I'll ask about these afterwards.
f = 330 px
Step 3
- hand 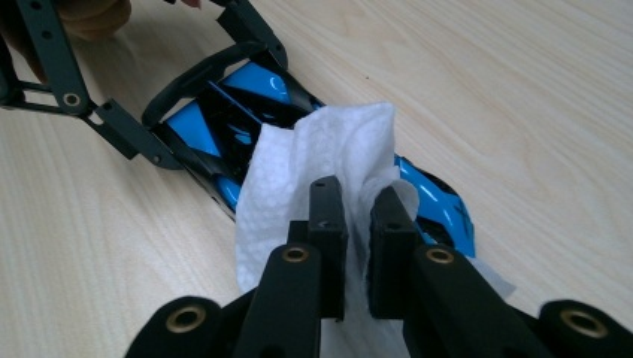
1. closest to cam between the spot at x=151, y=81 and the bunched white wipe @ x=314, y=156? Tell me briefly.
The bunched white wipe @ x=314, y=156 sits closer.
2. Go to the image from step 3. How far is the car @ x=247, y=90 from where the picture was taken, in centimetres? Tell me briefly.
Looks like 15.0 cm.
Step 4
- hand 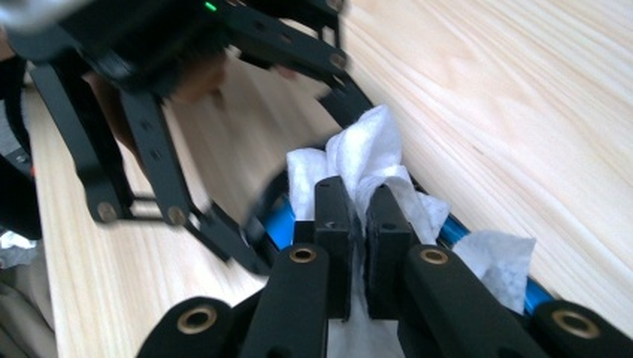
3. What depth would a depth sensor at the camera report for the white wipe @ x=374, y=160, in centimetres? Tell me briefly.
It's 9.3 cm away.
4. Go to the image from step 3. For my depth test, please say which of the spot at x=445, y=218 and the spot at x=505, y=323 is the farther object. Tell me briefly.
I think the spot at x=445, y=218.
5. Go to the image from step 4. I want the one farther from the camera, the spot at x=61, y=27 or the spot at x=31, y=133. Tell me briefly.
The spot at x=31, y=133 sits farther back.
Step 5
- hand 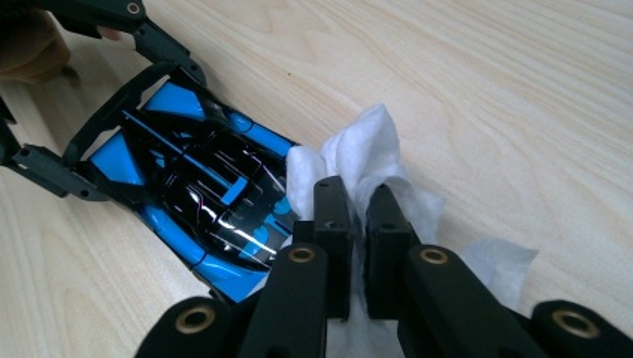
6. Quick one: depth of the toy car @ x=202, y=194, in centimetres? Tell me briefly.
13.1 cm, roughly.
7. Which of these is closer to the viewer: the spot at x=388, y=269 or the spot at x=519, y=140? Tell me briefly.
The spot at x=388, y=269 is in front.
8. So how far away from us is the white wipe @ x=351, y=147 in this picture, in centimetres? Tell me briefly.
Maybe 9.1 cm.
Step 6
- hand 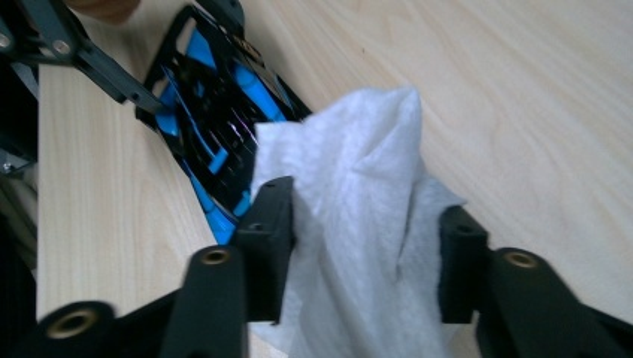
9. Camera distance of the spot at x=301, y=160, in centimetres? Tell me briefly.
Roughly 9.6 cm.
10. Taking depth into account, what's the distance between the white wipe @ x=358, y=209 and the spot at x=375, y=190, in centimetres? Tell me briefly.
About 0.7 cm, straight-line.
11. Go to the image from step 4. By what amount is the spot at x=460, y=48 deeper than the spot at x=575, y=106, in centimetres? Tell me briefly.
Estimated 2.8 cm.
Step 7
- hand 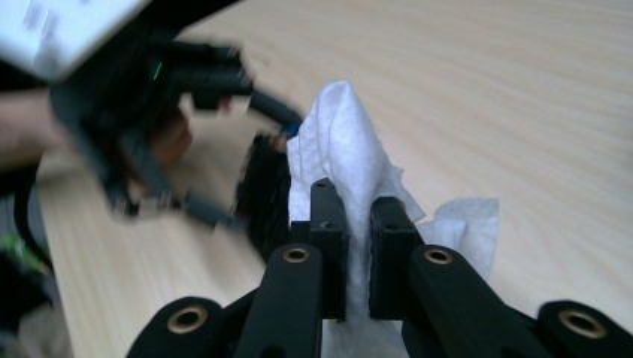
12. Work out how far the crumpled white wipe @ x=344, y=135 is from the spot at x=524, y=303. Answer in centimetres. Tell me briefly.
I'd say 14.8 cm.
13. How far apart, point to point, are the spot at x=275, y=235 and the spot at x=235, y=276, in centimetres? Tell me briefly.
roughly 4.9 cm
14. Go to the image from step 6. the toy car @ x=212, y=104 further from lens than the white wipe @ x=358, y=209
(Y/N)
Y
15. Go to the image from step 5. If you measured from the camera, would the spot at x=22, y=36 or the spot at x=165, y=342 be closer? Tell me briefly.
Looks like the spot at x=165, y=342.
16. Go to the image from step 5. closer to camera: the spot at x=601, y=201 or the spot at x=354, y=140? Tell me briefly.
The closer one is the spot at x=354, y=140.
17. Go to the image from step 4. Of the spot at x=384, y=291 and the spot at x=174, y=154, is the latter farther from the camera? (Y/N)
Y
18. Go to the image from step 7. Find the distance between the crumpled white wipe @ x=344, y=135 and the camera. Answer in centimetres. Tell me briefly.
That's 8.9 cm.
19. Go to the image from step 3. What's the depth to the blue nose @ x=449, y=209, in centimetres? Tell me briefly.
10.4 cm.
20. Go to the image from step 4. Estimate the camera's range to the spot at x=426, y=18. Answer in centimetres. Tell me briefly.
19.9 cm, roughly.
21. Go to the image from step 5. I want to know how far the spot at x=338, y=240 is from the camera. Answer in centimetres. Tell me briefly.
7.1 cm from the camera.
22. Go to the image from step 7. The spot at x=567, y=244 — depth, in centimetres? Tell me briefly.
Depth: 18.1 cm.
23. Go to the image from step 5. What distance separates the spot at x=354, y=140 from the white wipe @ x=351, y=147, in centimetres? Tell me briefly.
About 0.2 cm apart.
